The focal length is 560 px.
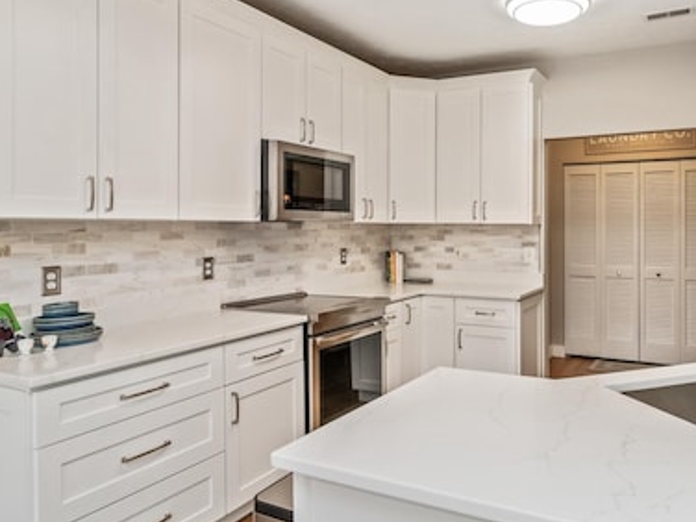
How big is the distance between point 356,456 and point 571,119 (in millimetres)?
3507

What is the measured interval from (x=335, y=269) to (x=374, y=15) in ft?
5.56

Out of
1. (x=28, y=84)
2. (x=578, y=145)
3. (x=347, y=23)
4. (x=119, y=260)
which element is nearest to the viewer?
(x=28, y=84)

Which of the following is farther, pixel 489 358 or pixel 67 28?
pixel 489 358

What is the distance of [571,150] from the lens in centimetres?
507

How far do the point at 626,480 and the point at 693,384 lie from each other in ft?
2.52

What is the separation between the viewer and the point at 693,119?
338 centimetres

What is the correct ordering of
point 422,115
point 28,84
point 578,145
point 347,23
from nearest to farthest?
point 28,84 → point 347,23 → point 422,115 → point 578,145

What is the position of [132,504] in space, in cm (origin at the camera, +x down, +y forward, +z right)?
(83, 208, -72)

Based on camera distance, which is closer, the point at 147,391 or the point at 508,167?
the point at 147,391

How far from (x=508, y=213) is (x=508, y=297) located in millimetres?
672

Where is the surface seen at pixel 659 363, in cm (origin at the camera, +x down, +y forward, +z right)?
(93, 471, 282)

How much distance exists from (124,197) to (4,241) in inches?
16.8

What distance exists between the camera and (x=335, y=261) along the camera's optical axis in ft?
13.1

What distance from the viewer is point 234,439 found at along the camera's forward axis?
243 cm

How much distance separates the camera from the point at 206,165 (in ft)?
8.65

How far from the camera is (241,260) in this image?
3.25m

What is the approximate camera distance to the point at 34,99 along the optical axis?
6.67 ft

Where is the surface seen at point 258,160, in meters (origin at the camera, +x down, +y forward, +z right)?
(-0.51, 2.90, -0.43)

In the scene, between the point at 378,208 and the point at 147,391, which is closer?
the point at 147,391

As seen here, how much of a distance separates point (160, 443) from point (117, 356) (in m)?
0.37

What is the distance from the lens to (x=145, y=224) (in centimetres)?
274

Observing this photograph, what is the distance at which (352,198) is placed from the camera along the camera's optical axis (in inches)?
140
